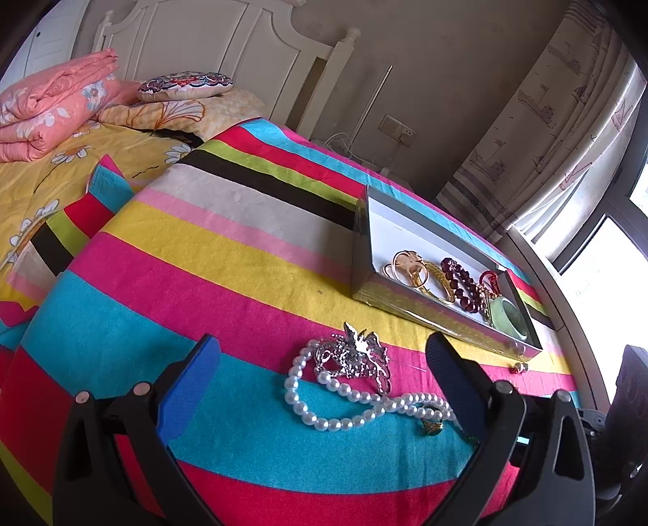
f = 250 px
- I want to know how far point (177,101) is from the camera. [inches] Just the number.
= 22.8
- At what distance from the camera does the silver brooch at (357,356) appear? [inches] Just the number.
= 5.9
- Can you tell if point (533,256) is closer to the camera than point (529,308)?
= no
- For the log: distance between point (177,101) and the silver brooch at (357,356)? [inches] Just the number.
= 34.9
- Compare the depth of point (359,317) and point (369,163); which is closer to the camera?
= point (359,317)
- Does point (239,246) fall at a range of less than 20 inches from the camera?
= yes
